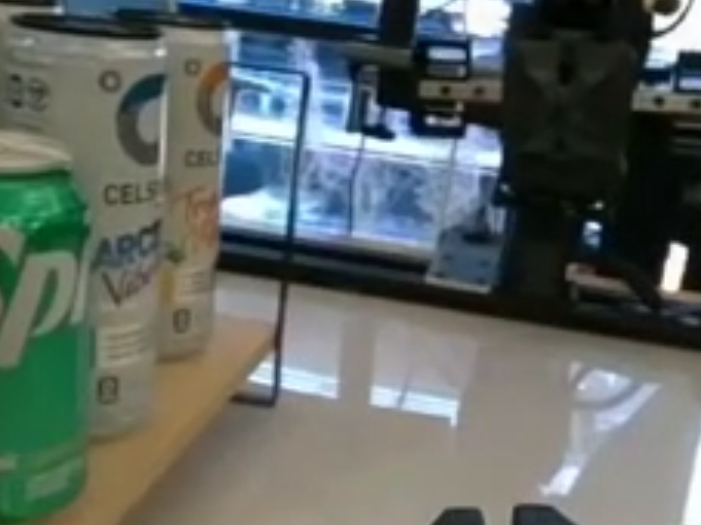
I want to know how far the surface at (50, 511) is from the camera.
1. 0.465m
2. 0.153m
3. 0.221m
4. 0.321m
4
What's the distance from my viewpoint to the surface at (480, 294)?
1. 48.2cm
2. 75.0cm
2
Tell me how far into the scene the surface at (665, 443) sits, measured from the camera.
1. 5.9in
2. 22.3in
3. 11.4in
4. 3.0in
2
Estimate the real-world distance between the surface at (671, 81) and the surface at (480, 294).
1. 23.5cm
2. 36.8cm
1
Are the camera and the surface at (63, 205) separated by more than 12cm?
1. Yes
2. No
1
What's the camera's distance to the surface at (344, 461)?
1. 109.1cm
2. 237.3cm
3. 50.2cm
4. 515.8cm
3
